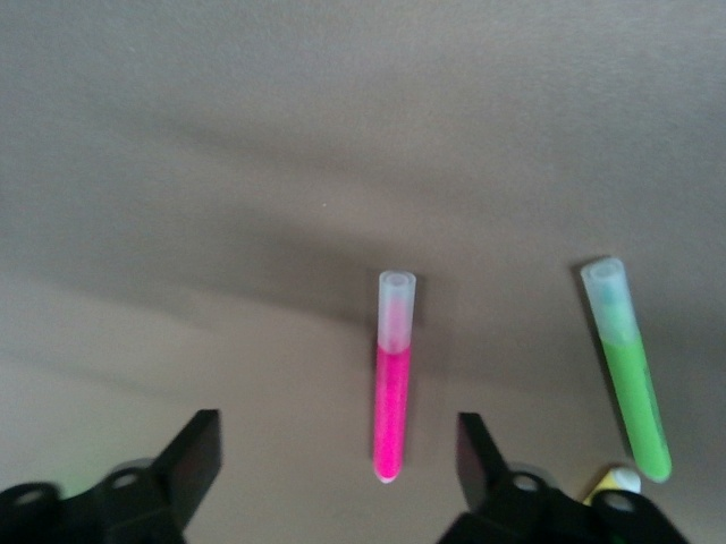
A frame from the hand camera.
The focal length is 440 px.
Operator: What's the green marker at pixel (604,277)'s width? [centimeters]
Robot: 1.5 cm
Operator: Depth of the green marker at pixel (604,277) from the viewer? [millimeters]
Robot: 174 mm
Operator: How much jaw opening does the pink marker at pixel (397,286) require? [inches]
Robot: 0.6 in
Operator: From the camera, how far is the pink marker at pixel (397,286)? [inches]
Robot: 7.4 in
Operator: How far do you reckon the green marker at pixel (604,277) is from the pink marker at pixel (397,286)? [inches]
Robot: 3.3 in
